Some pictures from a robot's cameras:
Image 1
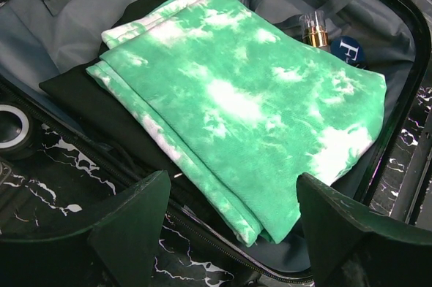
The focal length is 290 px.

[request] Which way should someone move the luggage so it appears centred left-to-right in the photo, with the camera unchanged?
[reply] right
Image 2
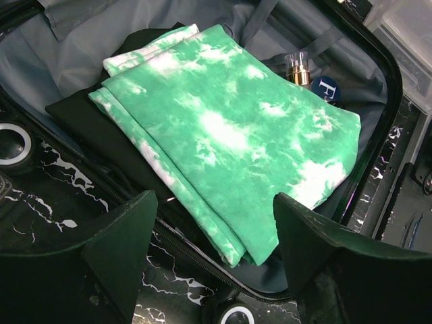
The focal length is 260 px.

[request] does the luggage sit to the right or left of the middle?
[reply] left
